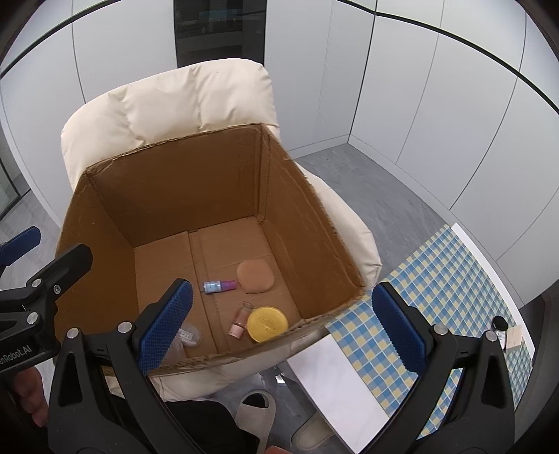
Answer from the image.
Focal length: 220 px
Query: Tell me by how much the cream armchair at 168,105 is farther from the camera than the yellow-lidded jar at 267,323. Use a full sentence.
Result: In this image, the cream armchair at 168,105 is behind the yellow-lidded jar at 267,323 by roughly 10.0 cm.
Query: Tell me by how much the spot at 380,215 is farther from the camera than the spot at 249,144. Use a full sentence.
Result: In this image, the spot at 380,215 is behind the spot at 249,144 by roughly 74.7 cm.
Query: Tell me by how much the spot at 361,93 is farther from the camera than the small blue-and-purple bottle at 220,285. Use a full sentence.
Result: In this image, the spot at 361,93 is behind the small blue-and-purple bottle at 220,285 by roughly 86.2 cm.
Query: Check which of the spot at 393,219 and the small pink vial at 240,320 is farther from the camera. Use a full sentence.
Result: Checking the spot at 393,219 against the small pink vial at 240,320, the farther from the camera turns out to be the spot at 393,219.
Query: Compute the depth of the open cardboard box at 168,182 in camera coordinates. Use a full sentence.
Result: From the lens, the open cardboard box at 168,182 is about 30.6 cm away.
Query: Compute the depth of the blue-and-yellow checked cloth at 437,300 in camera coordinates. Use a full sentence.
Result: The camera depth at the blue-and-yellow checked cloth at 437,300 is 30.9 cm.
